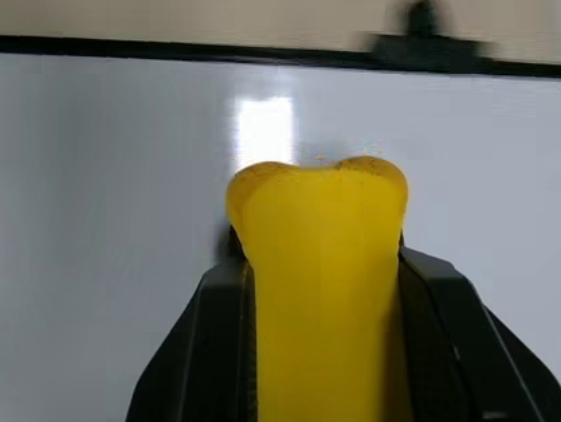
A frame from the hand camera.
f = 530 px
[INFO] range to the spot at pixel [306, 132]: 119 mm
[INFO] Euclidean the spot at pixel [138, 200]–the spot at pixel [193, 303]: 32 mm
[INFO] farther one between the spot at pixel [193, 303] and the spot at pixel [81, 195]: The spot at pixel [81, 195]
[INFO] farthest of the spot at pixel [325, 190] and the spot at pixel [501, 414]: The spot at pixel [325, 190]
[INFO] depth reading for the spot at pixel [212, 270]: 98 mm
